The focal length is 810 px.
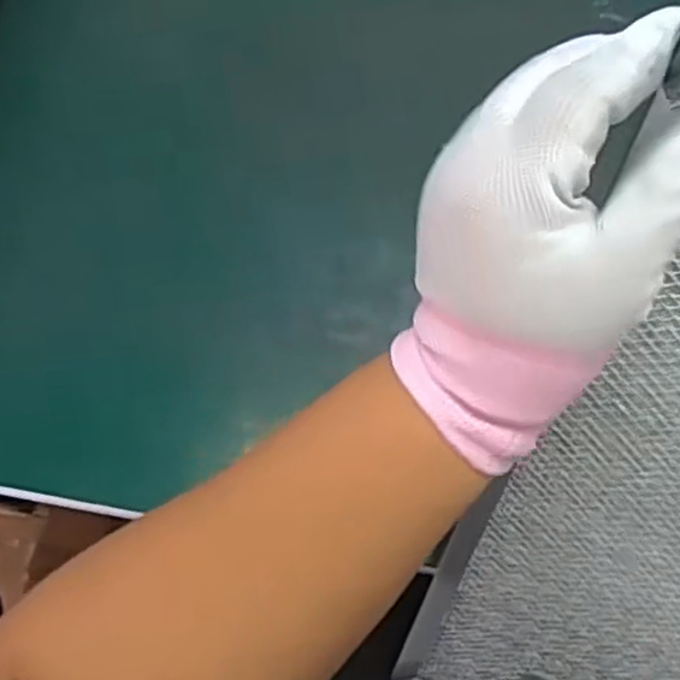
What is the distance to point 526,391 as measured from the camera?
0.253 m

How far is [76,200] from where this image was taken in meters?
0.482

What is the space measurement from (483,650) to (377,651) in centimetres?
6.4

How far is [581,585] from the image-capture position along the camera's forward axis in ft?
1.197

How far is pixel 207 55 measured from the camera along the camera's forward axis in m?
0.533

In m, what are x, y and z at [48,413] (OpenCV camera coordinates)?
(-0.153, 0.039, 0.451)

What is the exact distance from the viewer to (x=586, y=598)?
36.9 centimetres

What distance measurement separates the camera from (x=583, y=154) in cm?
22.2

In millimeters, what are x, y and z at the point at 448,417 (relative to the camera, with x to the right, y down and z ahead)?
(36, 25, 259)

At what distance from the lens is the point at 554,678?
0.398m

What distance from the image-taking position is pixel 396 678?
0.434 m

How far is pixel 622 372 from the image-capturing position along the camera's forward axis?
0.990 ft

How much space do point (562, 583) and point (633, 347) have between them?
0.435ft

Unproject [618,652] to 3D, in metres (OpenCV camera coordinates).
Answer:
(0.134, 0.150, 0.378)
